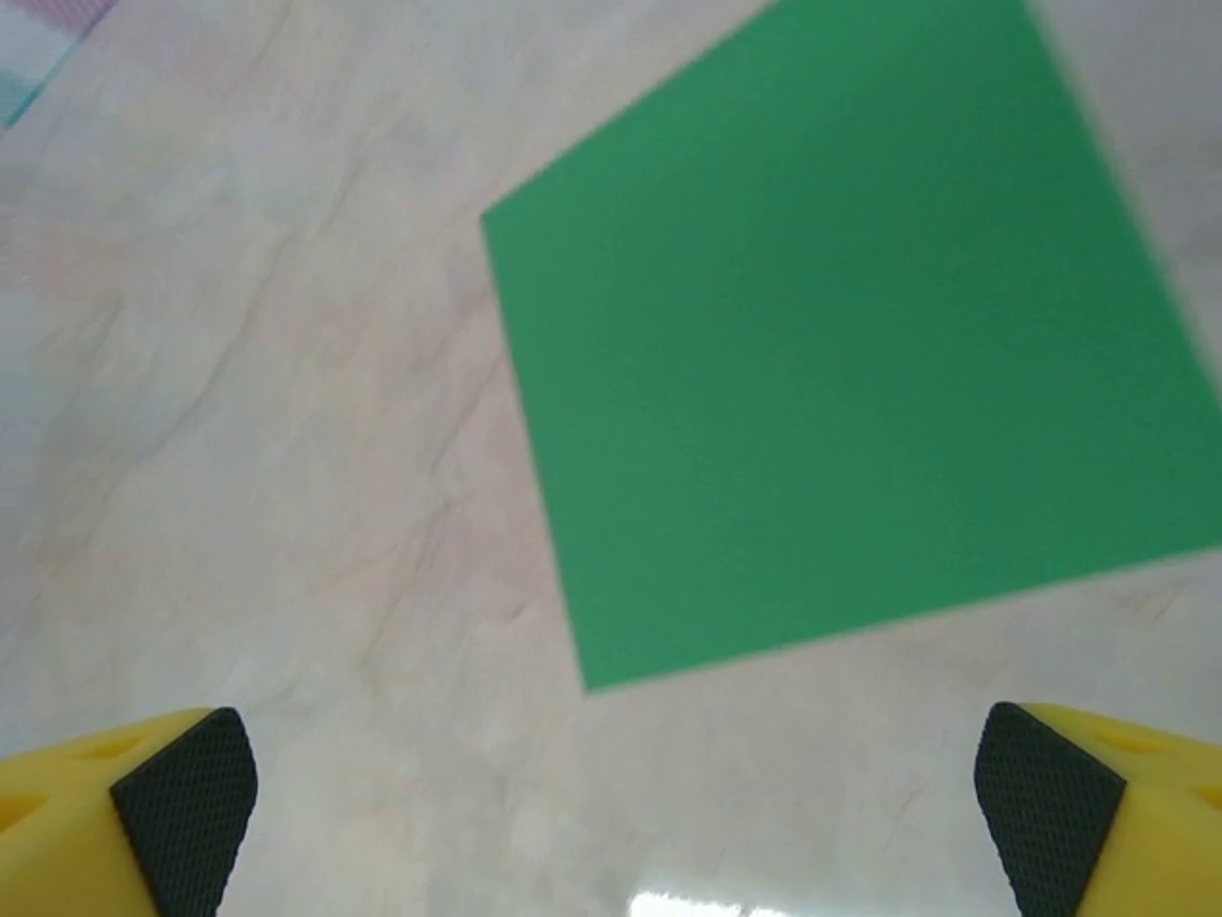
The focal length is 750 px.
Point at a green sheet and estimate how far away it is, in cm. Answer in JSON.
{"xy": [860, 371], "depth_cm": 21.1}
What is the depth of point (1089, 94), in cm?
18.3
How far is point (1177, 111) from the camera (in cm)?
17.3
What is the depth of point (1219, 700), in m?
0.16
